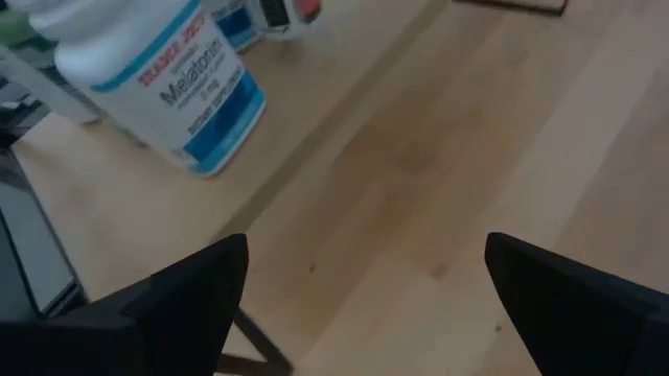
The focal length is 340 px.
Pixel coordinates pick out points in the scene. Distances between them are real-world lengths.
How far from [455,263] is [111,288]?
20.3 cm

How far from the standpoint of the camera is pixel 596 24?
30.6cm

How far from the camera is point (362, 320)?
23.9cm

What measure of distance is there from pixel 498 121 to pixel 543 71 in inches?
2.64

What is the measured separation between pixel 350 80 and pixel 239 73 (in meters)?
0.05

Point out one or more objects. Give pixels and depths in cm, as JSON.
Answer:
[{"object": "blue-labelled white bottle", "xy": [158, 84], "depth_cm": 11.1}]

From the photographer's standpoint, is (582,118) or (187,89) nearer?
(187,89)

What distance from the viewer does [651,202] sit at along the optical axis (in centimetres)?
22.0

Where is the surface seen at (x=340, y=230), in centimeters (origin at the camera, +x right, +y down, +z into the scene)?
(0.3, 3.2, 28.1)

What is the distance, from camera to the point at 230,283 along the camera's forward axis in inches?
3.69

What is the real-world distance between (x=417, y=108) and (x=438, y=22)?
5.04 inches

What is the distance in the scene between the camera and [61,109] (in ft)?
0.57

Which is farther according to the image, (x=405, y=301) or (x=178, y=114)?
(x=405, y=301)

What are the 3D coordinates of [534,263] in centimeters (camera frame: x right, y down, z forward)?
(4.9, 1.8, 8.4)

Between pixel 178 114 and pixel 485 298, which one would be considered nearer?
pixel 178 114

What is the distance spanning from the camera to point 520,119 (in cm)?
28.1

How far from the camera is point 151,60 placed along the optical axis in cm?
10.7

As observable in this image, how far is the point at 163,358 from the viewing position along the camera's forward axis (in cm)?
6.5
